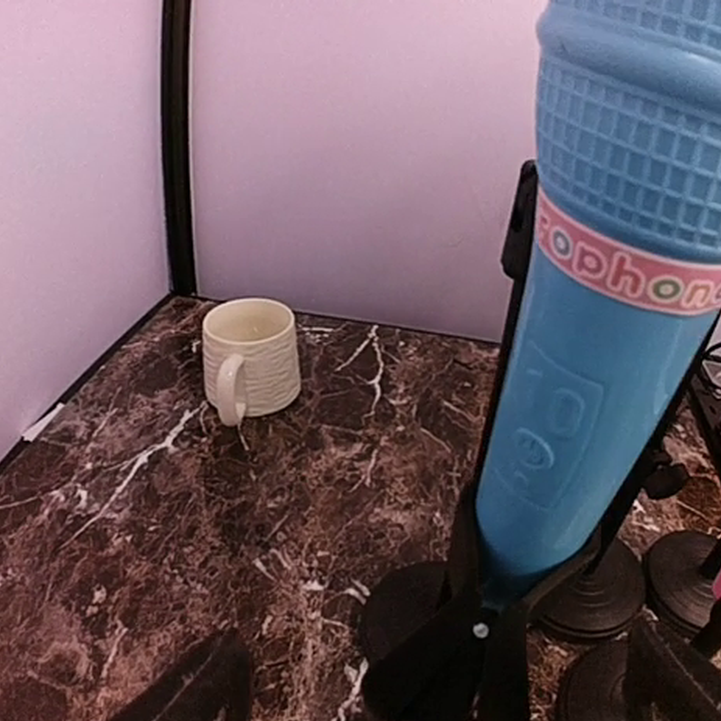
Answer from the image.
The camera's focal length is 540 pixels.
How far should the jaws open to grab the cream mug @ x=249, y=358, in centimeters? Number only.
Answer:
9.3
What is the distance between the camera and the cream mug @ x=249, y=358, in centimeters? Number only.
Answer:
47.1
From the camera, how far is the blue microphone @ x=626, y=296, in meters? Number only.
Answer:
0.080
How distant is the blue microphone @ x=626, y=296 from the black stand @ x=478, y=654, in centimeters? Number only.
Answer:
9.2
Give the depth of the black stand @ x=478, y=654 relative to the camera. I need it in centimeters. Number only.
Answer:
11.9
